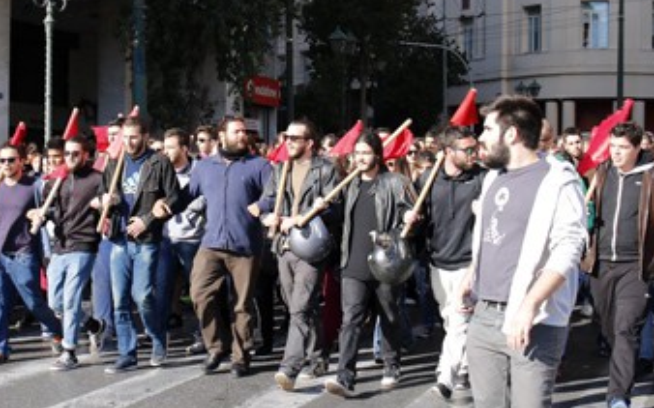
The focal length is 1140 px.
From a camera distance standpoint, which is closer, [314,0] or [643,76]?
[314,0]

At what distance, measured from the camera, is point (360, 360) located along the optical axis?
32.7 feet

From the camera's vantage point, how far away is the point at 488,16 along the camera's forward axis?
168ft

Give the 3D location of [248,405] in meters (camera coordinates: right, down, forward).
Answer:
(-0.54, 1.39, 7.90)

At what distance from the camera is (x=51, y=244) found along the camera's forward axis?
9.82 m

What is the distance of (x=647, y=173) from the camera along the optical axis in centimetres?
823

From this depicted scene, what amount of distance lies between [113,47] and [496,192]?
24.0 metres

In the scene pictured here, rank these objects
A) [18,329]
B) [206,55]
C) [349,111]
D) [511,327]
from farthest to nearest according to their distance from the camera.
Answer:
[349,111]
[206,55]
[18,329]
[511,327]

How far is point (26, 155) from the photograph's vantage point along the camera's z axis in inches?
470

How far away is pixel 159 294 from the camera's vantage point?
31.6 ft

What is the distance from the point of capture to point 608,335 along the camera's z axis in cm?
807

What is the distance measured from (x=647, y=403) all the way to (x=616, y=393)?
24.8 inches

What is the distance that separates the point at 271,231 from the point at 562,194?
3973 millimetres

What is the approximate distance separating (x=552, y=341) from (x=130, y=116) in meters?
5.35

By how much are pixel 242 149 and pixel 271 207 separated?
1.81 feet

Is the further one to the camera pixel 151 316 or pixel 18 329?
pixel 18 329

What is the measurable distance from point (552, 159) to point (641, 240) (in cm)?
288

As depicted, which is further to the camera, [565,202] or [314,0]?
[314,0]

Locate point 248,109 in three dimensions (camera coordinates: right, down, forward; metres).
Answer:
(-2.55, -3.07, 36.83)

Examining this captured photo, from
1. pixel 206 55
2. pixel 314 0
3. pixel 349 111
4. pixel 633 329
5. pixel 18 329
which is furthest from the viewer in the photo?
pixel 349 111

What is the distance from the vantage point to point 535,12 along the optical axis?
163 ft

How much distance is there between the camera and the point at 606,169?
8635 mm

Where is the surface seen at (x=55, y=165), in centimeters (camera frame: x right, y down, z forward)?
(-243, -34, 1003)
